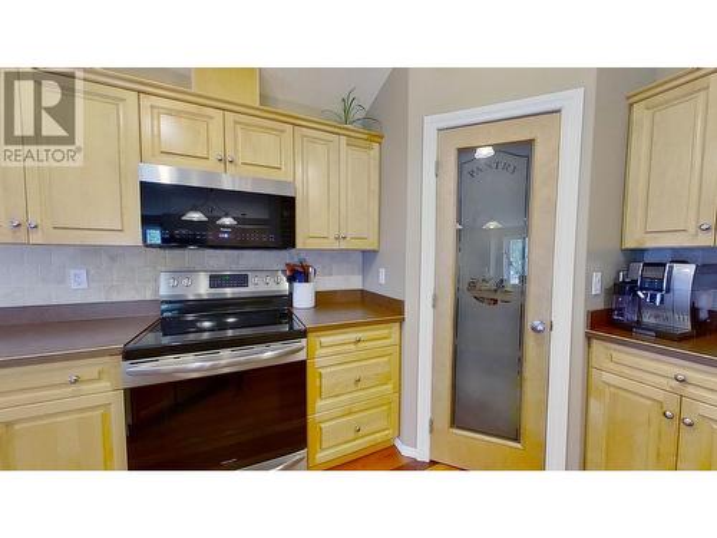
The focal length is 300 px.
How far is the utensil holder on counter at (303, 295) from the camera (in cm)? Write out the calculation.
Opposite edges: (303, 282), (303, 309)
Physical size: about 18.9 cm
Size in pixels = 309 - 282 = 27 px
Depth = focal length * physical size / size in pixels = 300 * 18.9 / 27 = 210.0 cm
